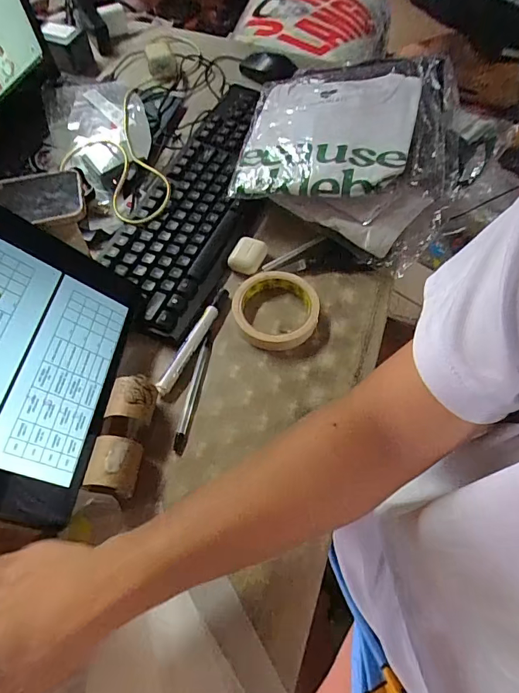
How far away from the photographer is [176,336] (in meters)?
0.476

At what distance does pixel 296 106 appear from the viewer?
1.913ft

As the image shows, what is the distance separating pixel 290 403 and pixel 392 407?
0.161m

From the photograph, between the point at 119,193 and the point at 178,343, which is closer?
the point at 178,343

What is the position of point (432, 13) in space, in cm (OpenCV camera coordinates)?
(71.9, -138.9, 182.8)

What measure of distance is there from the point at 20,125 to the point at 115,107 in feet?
0.463

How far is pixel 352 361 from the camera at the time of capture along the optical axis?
0.468m

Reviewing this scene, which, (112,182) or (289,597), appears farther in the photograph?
(112,182)

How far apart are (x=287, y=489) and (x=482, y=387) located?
137mm

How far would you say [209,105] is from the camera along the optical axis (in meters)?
0.718

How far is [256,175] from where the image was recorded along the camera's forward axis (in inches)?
20.98

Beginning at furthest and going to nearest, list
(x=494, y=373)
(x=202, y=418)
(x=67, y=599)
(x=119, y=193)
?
(x=119, y=193)
(x=202, y=418)
(x=67, y=599)
(x=494, y=373)

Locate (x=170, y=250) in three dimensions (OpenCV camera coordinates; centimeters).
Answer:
(-10.5, -11.4, 51.8)

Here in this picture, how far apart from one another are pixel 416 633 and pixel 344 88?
0.620 metres

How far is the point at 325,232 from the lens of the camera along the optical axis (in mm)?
531

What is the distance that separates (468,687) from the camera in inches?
12.61

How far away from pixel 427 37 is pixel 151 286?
81.69 inches

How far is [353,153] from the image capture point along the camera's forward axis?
514mm

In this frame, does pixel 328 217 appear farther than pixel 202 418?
Yes

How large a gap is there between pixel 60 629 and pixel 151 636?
9.9 cm

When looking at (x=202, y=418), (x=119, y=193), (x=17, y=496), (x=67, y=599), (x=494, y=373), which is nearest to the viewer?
(x=494, y=373)

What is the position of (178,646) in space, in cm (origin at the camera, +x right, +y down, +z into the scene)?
(-6.1, 22.7, 33.1)

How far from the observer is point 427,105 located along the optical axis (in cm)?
55.7
